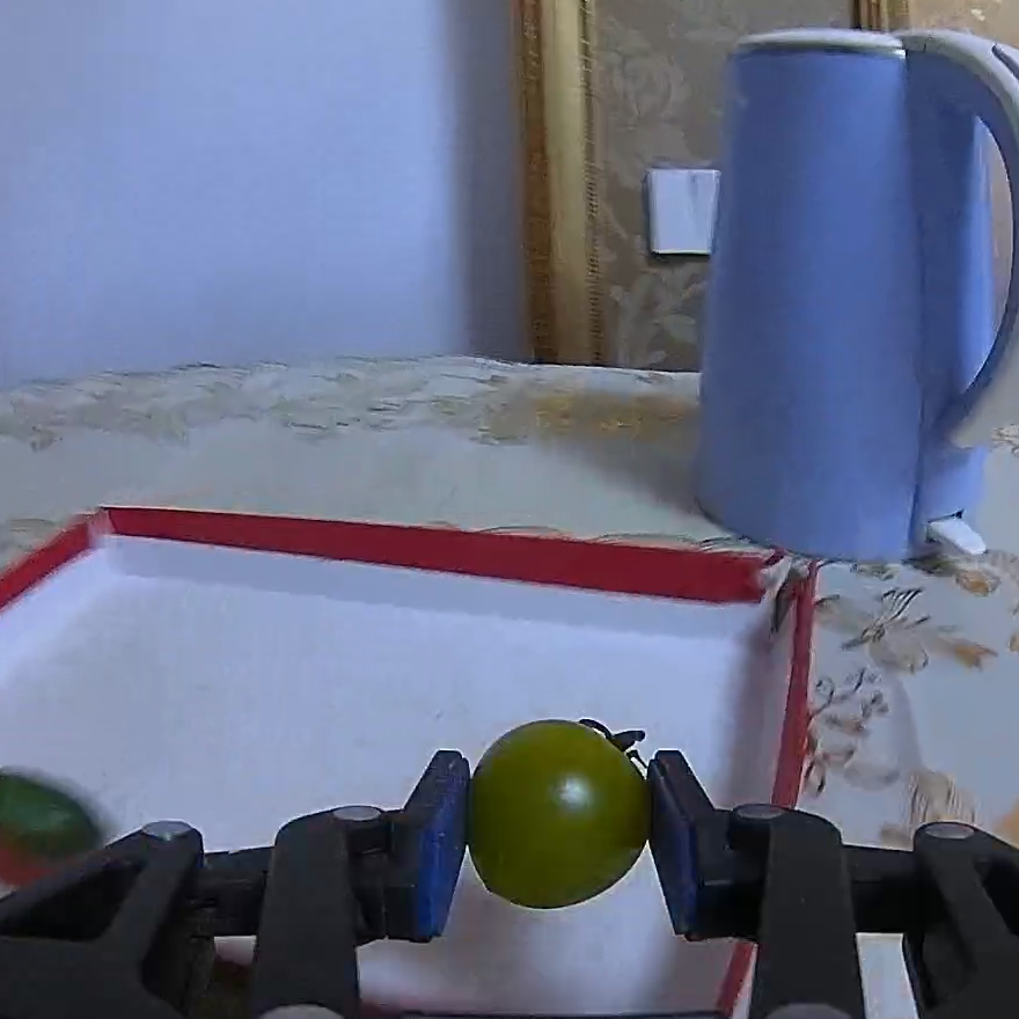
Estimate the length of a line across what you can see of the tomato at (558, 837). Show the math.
True span ≈ 2.9 cm
Opposite edges: (558, 720), (558, 907)
Apparent span = 907 - 720 = 187 px
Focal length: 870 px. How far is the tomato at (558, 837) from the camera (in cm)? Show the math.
Distance = focal length * true span / apparent span = 870 * 2.9 / 187 = 13.5 cm
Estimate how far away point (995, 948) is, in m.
0.062
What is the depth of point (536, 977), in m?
0.195
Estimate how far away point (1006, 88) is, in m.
0.245
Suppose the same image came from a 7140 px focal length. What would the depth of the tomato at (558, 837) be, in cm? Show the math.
Distance = focal length * true span / apparent span = 7140 * 2.9 / 187 = 110.7 cm
